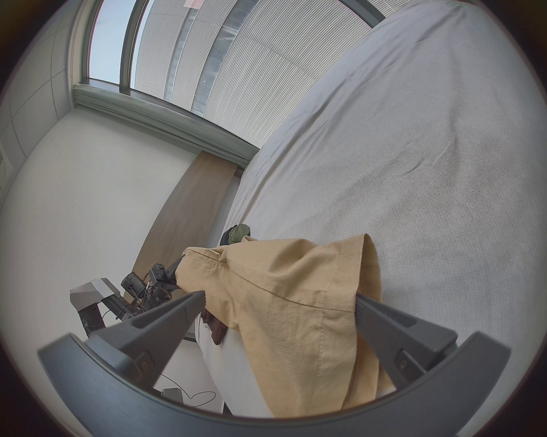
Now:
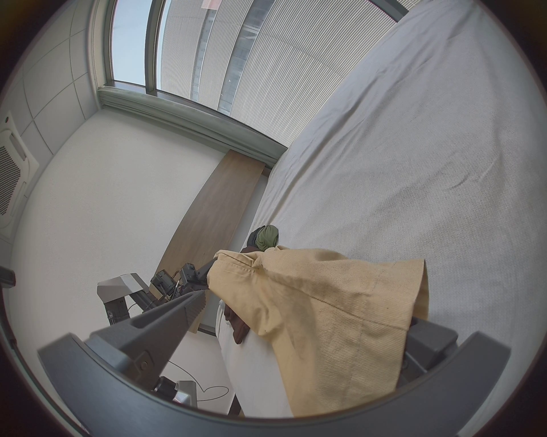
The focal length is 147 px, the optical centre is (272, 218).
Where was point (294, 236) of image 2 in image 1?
[264, 232]
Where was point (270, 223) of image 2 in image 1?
[242, 222]
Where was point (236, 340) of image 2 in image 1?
[215, 341]
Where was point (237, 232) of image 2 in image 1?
[210, 234]
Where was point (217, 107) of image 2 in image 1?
[190, 107]
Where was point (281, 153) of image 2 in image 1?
[254, 155]
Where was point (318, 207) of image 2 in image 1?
[286, 202]
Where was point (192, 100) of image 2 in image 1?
[165, 100]
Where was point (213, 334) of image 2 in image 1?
[193, 340]
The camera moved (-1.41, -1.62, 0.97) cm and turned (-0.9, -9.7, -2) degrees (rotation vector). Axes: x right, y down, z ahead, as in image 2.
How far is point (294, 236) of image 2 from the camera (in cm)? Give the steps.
In image 1: (264, 232)
Lens distortion: small
Corrected for the turn = (264, 232) rotated by (0.9, 9.7, 2) degrees = (289, 230)
Shift in y = 230 − 236 = -6 px, too small to triangulate
Depth ≈ 39.9 cm
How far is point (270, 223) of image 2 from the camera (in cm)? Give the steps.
In image 1: (242, 222)
Lens distortion: small
Corrected for the turn = (242, 222) rotated by (0.9, 9.7, 2) degrees = (267, 219)
Shift in y = 219 − 223 = -4 px, too small to triangulate
Depth ≈ 66.3 cm
